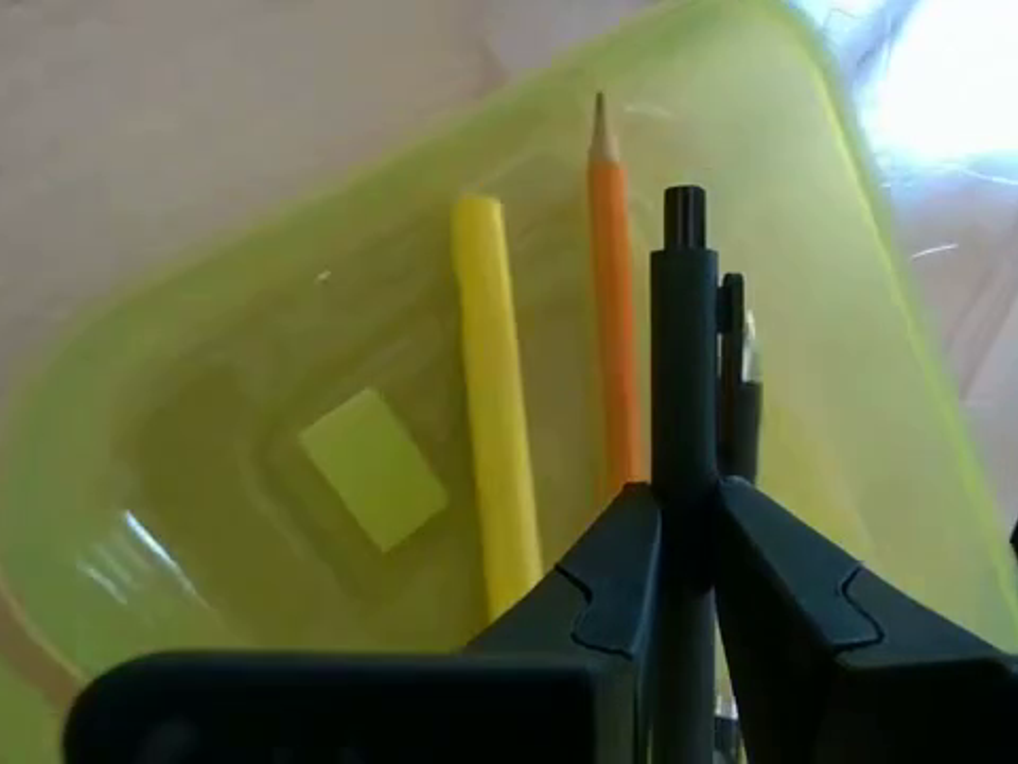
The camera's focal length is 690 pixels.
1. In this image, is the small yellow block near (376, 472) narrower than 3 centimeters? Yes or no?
yes
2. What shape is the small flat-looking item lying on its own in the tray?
A rectangle
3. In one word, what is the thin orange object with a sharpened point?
Pencil
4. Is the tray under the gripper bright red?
No, the tray is yellow-green.
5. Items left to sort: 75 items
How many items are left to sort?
75 items
